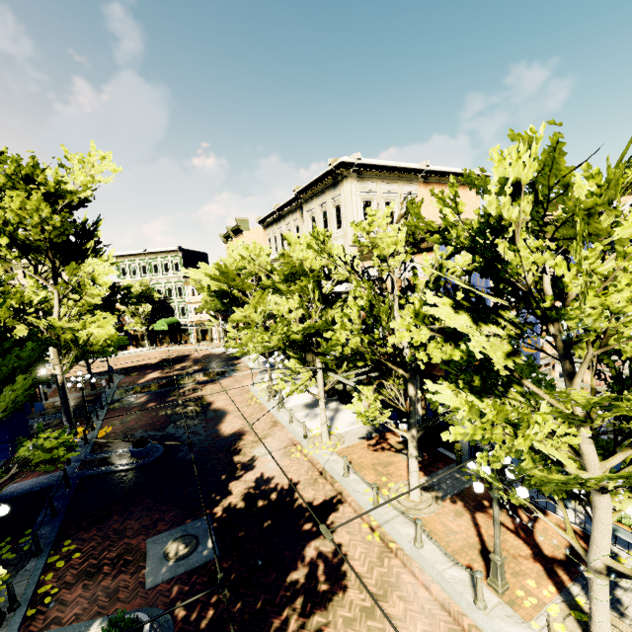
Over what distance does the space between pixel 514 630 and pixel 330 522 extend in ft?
17.8

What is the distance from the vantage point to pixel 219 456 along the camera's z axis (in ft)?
51.1

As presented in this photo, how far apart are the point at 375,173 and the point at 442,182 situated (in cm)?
542

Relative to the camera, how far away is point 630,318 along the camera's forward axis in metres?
4.27

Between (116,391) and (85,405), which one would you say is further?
(116,391)

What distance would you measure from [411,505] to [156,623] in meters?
8.03

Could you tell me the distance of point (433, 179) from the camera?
2000 cm

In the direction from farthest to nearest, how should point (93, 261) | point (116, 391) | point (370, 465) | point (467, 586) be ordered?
point (116, 391)
point (93, 261)
point (370, 465)
point (467, 586)

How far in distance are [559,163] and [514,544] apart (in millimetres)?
10375

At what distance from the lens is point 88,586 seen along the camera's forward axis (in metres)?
9.23

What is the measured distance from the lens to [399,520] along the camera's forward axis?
10.4m

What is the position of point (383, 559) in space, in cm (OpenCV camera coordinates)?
(198, 711, 923)

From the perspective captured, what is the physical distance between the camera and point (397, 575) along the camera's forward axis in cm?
872

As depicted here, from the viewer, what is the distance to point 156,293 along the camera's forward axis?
44750 mm

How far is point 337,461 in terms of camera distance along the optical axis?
14.0 m

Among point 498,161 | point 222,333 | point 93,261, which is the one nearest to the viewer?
point 498,161

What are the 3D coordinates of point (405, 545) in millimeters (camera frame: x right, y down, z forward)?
(2671, 6863, 9445)

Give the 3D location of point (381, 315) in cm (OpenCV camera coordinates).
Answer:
(214, -2, 1030)

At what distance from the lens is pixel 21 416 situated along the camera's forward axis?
11984 mm

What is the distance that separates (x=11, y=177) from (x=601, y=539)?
941 inches

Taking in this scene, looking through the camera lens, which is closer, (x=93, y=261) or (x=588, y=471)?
(x=588, y=471)

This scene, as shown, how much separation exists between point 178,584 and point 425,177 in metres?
22.3

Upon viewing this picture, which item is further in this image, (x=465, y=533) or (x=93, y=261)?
(x=93, y=261)
